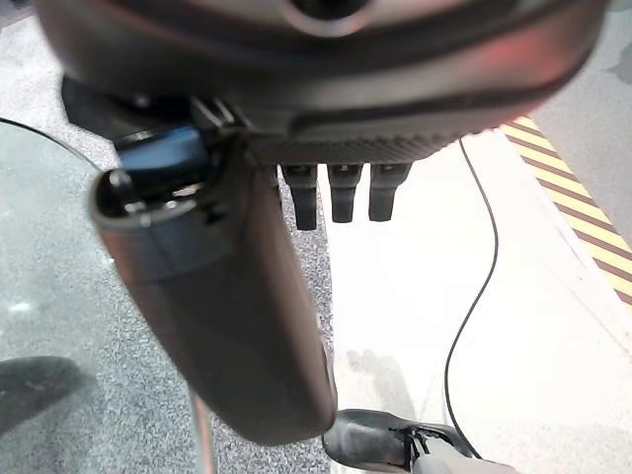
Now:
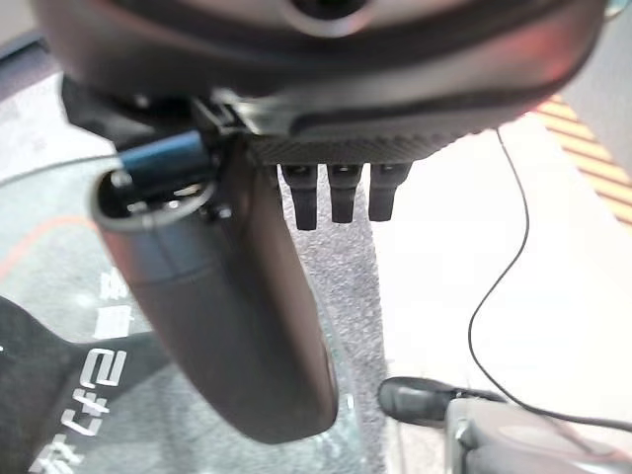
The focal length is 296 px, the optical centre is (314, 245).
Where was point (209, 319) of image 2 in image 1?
on the gripper
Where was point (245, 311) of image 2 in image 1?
on the gripper
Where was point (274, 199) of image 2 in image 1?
on the gripper
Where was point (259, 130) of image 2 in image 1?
on the gripper
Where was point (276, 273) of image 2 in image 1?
on the gripper
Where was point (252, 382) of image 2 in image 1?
on the gripper
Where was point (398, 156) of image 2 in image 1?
on the gripper
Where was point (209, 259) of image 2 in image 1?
on the gripper
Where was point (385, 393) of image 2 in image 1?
[331, 428]
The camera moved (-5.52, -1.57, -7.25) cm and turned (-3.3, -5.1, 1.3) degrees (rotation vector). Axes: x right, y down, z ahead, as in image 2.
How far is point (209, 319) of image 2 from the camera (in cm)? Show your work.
In image 1: it moves with the camera, so can't triangulate
Estimated depth ≈ 6.0 cm
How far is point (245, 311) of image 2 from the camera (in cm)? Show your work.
In image 1: it moves with the camera, so can't triangulate
Estimated depth ≈ 6.2 cm
